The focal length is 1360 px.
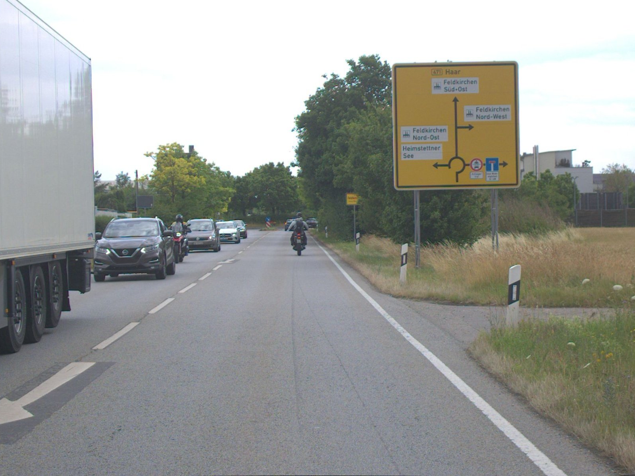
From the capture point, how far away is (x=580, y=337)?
46.8 ft

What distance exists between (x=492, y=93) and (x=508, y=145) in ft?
4.99

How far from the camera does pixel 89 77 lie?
1972 cm

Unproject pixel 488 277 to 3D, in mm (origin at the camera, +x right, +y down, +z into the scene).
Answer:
(3400, 783, 27128)

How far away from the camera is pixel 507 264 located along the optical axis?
27.0 m

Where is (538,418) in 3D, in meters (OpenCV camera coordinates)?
(1.67, 1.36, 10.32)

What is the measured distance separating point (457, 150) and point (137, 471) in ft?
99.4

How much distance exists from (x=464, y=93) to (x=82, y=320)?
65.6 feet

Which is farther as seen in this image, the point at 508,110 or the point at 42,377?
the point at 508,110

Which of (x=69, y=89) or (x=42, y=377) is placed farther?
(x=69, y=89)

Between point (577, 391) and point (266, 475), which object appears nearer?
point (266, 475)

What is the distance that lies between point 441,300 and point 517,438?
16534mm

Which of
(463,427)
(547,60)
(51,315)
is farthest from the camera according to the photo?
(547,60)

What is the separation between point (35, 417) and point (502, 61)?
2901 cm

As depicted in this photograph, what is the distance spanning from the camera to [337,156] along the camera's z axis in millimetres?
79738

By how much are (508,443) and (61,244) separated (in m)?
9.25

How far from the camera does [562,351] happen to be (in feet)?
45.7

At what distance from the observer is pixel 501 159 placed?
124 feet

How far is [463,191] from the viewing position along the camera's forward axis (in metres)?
42.5

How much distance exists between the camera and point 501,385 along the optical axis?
486 inches

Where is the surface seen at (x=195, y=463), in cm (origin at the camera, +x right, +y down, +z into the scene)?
(-75, 137, 832)

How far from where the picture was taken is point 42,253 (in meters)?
16.0

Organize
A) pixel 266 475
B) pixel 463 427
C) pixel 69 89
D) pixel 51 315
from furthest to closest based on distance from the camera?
pixel 69 89, pixel 51 315, pixel 463 427, pixel 266 475
